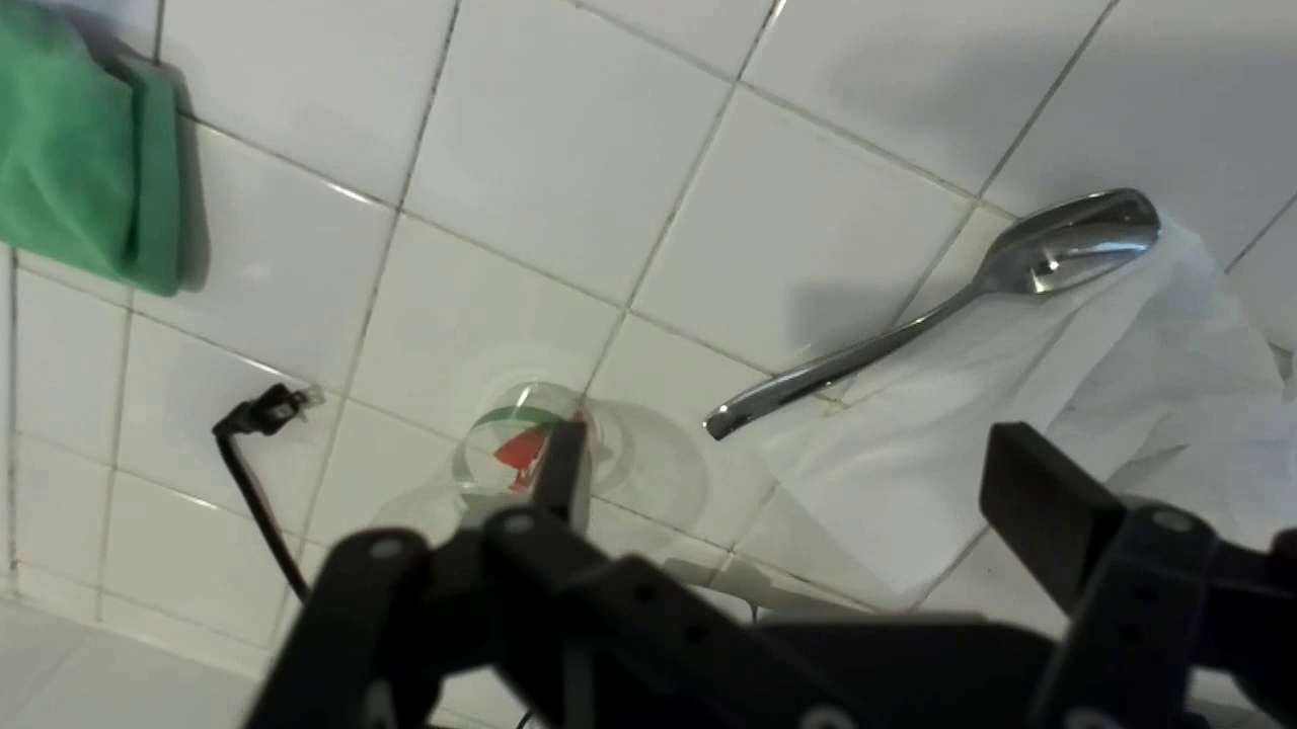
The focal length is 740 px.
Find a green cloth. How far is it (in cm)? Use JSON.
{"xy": [87, 119], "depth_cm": 30.1}
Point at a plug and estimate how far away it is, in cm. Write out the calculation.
Pixel: (258, 416)
Endpoints: (227, 435), (317, 386)
Size in pixels = √((317 − 227)² + (435 − 386)²) = 102 px
True size ≈ 5.5 cm
Depth = focal length × true size ÷ size in pixels = 740 × 5.5 ÷ 102 = 39.9 cm
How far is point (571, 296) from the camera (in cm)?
34.2
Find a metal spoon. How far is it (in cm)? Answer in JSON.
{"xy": [1074, 241], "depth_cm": 28.9}
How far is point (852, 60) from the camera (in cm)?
28.5
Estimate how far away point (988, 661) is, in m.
0.088
